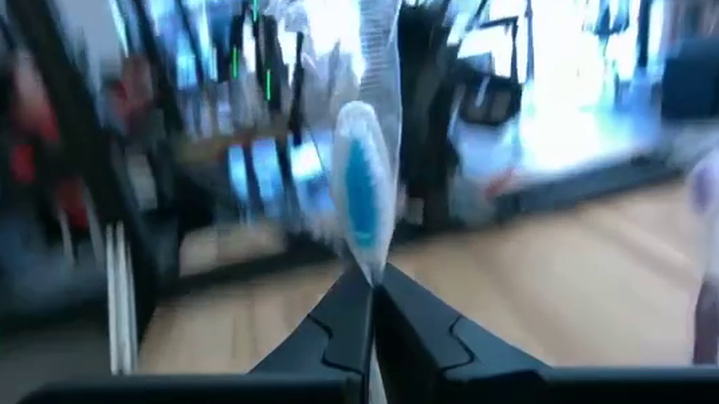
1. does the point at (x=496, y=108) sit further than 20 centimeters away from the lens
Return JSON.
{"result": true}
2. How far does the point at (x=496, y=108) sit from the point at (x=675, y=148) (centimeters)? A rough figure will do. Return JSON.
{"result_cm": 41}
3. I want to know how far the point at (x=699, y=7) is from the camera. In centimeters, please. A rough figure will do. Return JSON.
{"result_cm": 319}
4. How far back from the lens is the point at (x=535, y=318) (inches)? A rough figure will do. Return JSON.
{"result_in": 15}
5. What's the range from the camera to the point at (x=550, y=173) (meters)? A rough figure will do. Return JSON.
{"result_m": 0.63}
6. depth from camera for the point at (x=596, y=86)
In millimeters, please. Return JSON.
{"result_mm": 3978}
